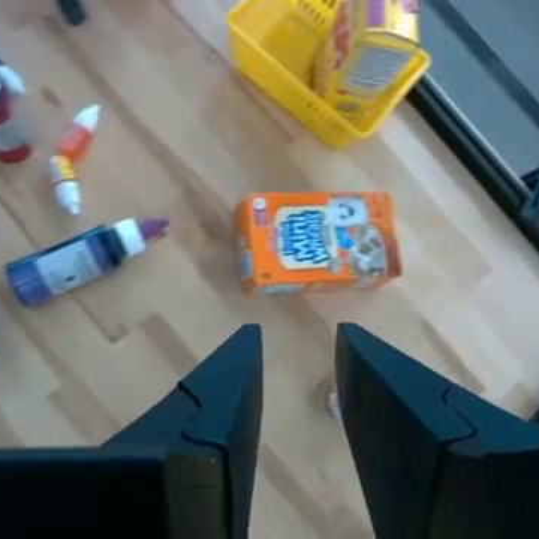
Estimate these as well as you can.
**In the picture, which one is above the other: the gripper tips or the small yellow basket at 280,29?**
the small yellow basket at 280,29

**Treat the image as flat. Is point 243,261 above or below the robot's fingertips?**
above

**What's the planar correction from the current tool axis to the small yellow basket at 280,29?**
0.2 inches right and 4.1 inches up

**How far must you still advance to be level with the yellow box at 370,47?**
roughly 10.9 inches

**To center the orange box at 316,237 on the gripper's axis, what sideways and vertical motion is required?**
1.2 inches right and 2.3 inches down

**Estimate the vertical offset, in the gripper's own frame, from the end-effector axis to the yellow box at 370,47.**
3.1 inches up

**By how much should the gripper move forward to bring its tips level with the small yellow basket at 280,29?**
roughly 16.4 inches

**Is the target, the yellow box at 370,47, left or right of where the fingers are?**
right

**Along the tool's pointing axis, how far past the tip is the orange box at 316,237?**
roughly 10.5 inches

